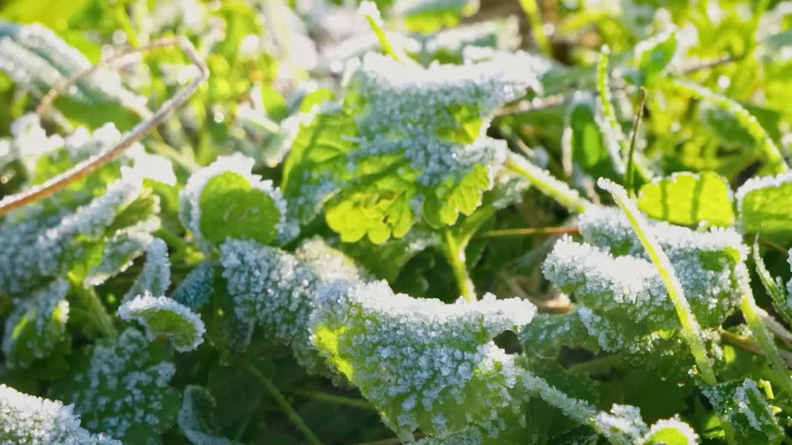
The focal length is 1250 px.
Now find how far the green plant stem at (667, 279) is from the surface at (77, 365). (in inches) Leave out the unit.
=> 3.9
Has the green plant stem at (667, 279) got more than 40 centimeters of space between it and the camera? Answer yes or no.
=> No.
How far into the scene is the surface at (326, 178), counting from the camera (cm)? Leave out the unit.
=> 21.0
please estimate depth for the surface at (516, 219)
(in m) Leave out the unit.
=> 0.250
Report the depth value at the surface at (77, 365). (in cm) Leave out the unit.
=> 20.9
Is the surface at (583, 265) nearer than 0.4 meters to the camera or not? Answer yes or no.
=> Yes.
